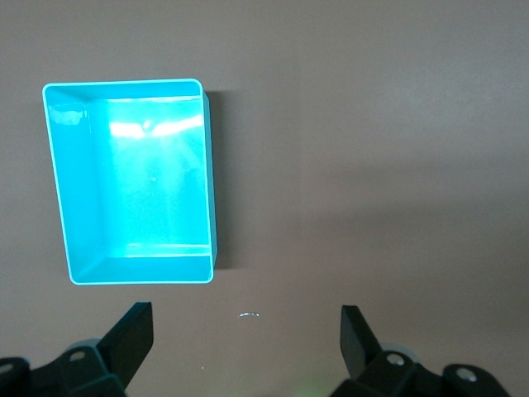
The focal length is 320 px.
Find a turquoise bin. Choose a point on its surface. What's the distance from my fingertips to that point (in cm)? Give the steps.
Where the fingertips would meet: pixel (246, 323), depth ≈ 16.4 cm
Turquoise bin: pixel (76, 189), depth ≈ 54.4 cm
Forward = object depth − fingertip depth = 54.4 − 16.4 = 38.0 cm
Right of the fingertips ≈ -31.6 cm
Down from the fingertips ≈ -8.3 cm
Distance = √(forward² + right² + down²) = √(38.0² + (-31.6)² + (-8.3)²) = 50.1 cm
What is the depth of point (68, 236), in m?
0.521
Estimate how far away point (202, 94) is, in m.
0.481
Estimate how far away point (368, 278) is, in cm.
63.4
